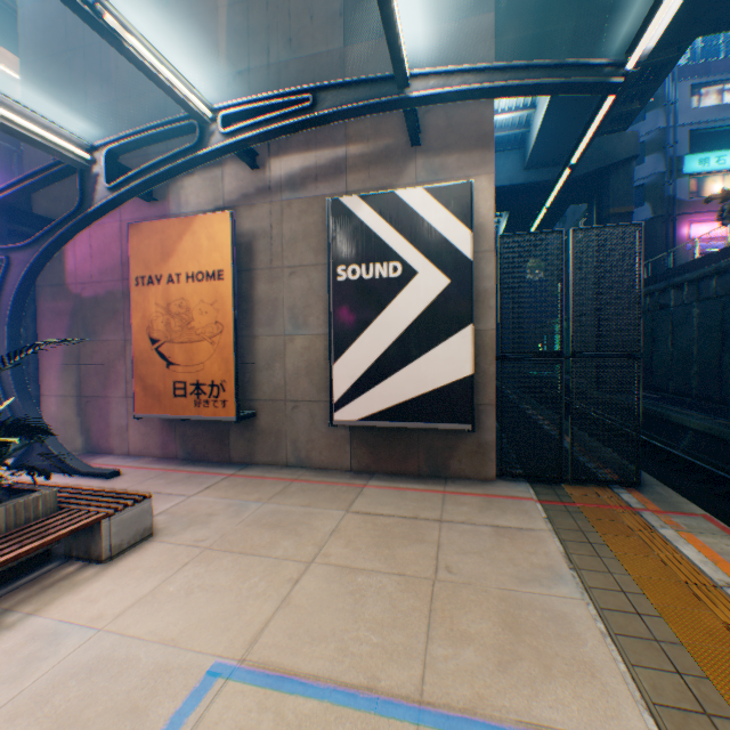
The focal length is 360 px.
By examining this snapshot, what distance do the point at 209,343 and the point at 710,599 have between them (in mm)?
8457

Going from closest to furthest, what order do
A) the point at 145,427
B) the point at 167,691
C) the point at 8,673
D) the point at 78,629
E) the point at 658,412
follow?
the point at 167,691
the point at 8,673
the point at 78,629
the point at 145,427
the point at 658,412

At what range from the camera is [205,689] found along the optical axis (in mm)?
2801

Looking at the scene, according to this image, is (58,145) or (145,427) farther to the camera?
(145,427)

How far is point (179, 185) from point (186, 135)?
1934 mm

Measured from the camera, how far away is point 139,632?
3.39 m

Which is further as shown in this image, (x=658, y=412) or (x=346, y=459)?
(x=658, y=412)

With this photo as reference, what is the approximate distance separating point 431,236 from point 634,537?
5.53 meters

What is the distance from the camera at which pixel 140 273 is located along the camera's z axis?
816cm

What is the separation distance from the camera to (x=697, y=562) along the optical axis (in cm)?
441

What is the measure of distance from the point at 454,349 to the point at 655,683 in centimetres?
465

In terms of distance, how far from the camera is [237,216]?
8477 millimetres

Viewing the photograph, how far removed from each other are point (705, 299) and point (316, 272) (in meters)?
19.0

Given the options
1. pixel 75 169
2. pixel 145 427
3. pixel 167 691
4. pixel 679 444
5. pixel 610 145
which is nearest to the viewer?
pixel 167 691

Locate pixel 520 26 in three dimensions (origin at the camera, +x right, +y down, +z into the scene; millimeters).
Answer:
(4892, -10627, 11469)

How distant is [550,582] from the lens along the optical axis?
4039mm

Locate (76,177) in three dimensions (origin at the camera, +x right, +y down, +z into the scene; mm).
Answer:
(-7595, -4948, 9625)

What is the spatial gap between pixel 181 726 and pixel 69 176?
9981 mm

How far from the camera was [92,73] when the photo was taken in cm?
938

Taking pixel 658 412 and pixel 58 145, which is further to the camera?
pixel 658 412

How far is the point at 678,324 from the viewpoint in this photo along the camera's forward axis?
1903 cm

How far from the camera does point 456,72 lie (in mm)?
5691

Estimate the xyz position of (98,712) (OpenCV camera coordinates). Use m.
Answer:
(-1.92, 2.51, 2.63)
